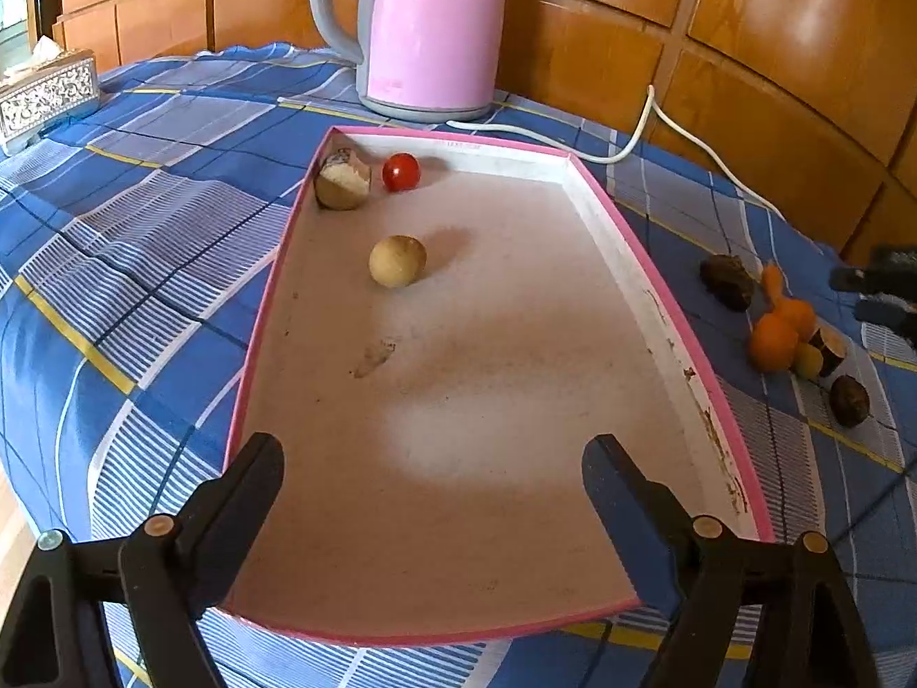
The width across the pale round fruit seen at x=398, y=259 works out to 0.026 m.
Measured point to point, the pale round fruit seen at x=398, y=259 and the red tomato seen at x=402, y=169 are 0.099 m apart.
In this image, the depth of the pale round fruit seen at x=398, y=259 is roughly 0.190 m.
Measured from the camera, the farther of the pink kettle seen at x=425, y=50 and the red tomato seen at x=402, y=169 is the pink kettle.
